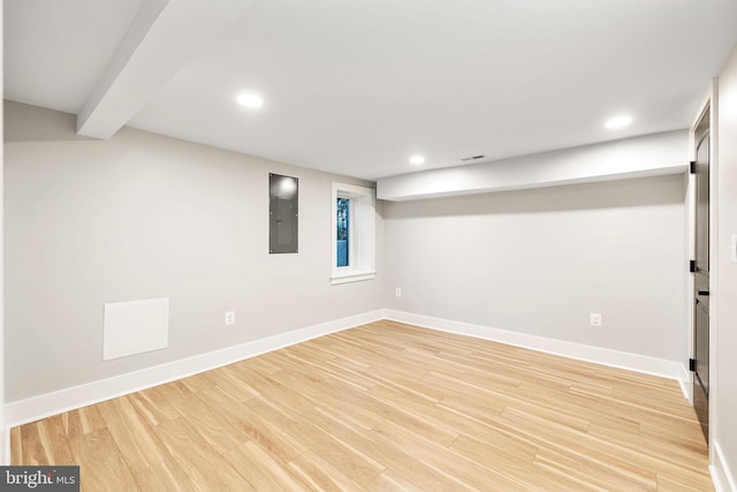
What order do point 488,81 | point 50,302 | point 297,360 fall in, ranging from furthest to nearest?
point 297,360 → point 50,302 → point 488,81

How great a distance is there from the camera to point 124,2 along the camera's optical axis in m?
1.38

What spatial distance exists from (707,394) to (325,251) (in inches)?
142

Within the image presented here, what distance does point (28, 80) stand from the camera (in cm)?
199

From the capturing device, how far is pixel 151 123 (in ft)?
8.75

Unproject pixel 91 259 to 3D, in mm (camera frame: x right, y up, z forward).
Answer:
(-2070, -103, 2562)

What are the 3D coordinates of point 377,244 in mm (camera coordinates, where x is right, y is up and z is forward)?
(130, 17, 5172)

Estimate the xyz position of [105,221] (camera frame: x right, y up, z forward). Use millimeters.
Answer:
(-2015, 185, 2625)

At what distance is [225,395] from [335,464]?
1.22 m

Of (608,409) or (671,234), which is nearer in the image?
(608,409)

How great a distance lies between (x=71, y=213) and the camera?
247 centimetres

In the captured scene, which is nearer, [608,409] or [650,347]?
[608,409]

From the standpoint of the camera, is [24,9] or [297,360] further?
[297,360]

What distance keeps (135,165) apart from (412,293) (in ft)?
11.8

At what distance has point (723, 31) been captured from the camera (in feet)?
4.99

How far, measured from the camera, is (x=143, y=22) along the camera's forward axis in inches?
53.9

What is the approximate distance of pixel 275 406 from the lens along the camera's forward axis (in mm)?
2541

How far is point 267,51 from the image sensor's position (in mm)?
1664

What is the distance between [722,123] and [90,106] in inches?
141

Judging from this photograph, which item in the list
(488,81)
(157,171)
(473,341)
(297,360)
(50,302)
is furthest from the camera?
(473,341)

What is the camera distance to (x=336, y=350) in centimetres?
377

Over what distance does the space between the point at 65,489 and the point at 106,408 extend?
3.69ft

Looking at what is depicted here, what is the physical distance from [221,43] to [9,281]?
213 cm
